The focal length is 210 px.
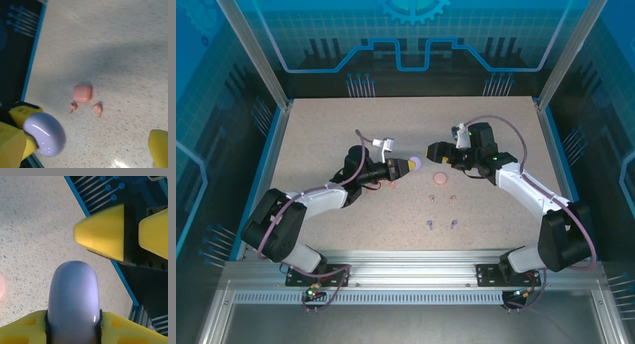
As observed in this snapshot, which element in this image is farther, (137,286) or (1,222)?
(137,286)

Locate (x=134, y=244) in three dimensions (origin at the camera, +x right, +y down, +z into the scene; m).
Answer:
(0.052, -0.016, 0.221)

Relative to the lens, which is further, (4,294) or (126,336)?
(4,294)

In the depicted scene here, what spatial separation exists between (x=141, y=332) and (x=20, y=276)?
27.5 cm

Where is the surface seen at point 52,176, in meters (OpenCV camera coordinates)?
(-0.087, -0.235, 0.576)

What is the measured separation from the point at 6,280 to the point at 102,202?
1.586 ft

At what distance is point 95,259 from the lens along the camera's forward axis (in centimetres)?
57.9

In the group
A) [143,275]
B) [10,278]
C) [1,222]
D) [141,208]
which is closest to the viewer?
[10,278]

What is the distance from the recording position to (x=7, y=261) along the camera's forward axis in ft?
1.021

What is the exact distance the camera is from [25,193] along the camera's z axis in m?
0.424

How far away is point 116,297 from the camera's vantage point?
59.1 centimetres

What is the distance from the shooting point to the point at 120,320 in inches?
3.22

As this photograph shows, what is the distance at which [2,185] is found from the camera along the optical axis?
0.372 meters

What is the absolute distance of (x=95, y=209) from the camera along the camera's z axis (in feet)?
2.317

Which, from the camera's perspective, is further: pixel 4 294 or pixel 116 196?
pixel 116 196

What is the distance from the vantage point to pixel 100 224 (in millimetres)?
200

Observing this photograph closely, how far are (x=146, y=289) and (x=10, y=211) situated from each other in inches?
20.66

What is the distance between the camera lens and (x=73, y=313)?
0.076 m

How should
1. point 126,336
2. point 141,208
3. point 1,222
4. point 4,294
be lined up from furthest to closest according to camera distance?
point 141,208 > point 1,222 > point 4,294 > point 126,336

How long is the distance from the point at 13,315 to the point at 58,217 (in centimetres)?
28.6

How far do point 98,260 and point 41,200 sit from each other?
22.7 centimetres

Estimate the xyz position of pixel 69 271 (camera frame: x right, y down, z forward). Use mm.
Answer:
(-6, 5, 85)

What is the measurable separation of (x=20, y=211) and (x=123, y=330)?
36.0 cm
